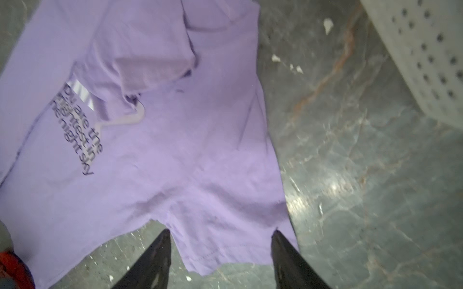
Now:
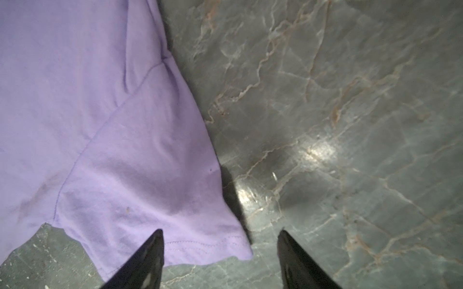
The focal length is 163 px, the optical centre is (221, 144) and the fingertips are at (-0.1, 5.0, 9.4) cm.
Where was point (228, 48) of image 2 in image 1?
[301, 135]
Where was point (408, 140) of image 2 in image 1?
[408, 201]
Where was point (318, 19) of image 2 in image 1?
[355, 130]
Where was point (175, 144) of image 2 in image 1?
[259, 182]
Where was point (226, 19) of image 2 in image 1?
[302, 121]
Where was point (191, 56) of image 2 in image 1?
[278, 136]
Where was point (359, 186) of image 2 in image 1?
[377, 225]
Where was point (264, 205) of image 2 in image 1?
[312, 228]
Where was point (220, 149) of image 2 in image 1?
[287, 189]
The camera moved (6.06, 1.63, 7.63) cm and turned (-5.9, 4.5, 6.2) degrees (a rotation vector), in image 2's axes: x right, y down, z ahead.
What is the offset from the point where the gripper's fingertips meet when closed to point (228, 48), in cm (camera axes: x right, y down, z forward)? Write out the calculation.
Match in image 1: (301, 135)
Lens distortion: small, but non-square pixels can throw off triangulation
Depth by eye ≈ 8.8 cm
Right of the camera ≈ 0.4 cm
Down from the camera ≈ -4.9 cm
From the fingertips = (right, down, depth) - fingertips = (0.4, -4.9, 8.8) - (-0.1, 5.0, 9.4) = (0.5, -9.9, -0.6) cm
Would the fingertips close on that exact spot? no
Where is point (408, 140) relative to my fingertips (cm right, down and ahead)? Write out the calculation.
Match in image 1: (408, 201)
Lens distortion: small
Without the rotation = (408, 201) rotated by (5.9, -4.5, -6.2) degrees = (381, 161)
Parallax in x = 381 - 408 = -27 px
Pixels from centre = 381 - 221 = 160 px
Depth = (focal length * move right - pixels from centre * move ahead) / parallax = (163 * 6.06 - 160 * 7.63) / (-27) = (987.78 - 1220.8) / (-27) = -233.02 / (-27) = 8.6 cm
Right of the camera = (x - centre x) * depth / focal length = (408 - 221) * 8.6 / 163 = 9.9 cm
Down from the camera = (y - centre y) * depth / focal length = (140 - 144) * 8.6 / 163 = -0.2 cm
From the fingertips = (right, down, depth) - fingertips = (9.9, -0.2, 8.6) - (-0.1, 5.0, 9.4) = (10.0, -5.2, -0.8) cm
Would the fingertips close on that exact spot? no
